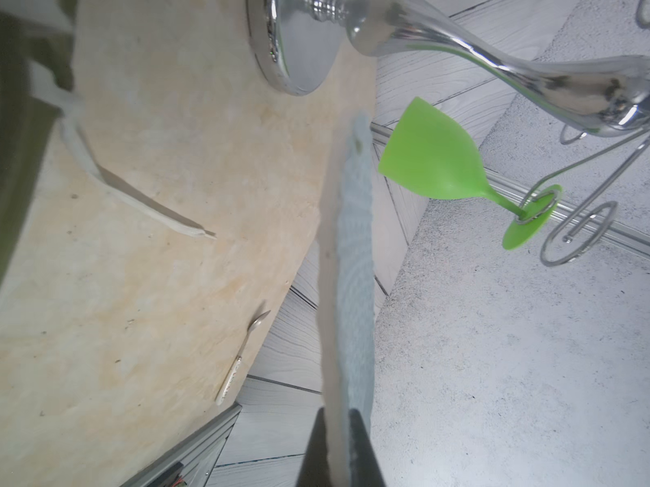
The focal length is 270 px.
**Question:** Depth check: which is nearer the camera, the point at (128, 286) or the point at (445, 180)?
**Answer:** It's the point at (128, 286).

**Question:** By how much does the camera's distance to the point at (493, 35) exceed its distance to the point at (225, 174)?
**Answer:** 6.4 inches more distance.

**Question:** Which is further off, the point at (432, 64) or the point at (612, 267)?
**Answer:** The point at (612, 267) is the farther one.

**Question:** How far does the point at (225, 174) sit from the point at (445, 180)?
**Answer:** They're about 8.6 inches apart.

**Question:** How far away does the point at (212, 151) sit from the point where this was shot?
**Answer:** That's 9.7 inches.

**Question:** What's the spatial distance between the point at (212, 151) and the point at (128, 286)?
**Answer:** Looks like 5.0 inches.

